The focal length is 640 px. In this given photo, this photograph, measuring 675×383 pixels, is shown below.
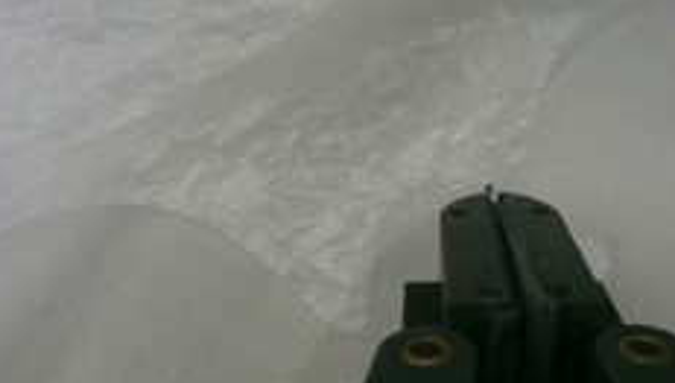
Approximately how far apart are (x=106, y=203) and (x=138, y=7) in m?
0.050

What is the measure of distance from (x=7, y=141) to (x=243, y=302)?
0.223 feet

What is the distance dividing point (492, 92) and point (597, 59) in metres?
0.023

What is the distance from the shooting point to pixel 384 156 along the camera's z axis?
12.8 centimetres

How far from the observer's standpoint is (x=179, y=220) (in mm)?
134

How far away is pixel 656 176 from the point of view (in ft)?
0.367

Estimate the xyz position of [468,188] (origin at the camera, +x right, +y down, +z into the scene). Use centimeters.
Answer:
(2.4, -0.1, 11.3)

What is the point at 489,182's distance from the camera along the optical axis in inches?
4.46

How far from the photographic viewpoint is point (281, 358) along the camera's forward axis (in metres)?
0.116

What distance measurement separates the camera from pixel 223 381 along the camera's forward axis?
0.117 meters

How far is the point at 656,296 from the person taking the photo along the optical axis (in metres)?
0.103

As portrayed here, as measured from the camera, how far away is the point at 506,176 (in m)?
0.118

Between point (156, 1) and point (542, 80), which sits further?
point (156, 1)

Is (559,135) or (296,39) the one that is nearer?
(559,135)

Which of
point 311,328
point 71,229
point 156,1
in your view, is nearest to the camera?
point 311,328

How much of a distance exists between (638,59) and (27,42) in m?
0.139

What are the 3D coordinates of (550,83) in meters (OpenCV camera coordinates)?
(0.044, -0.022, 0.126)
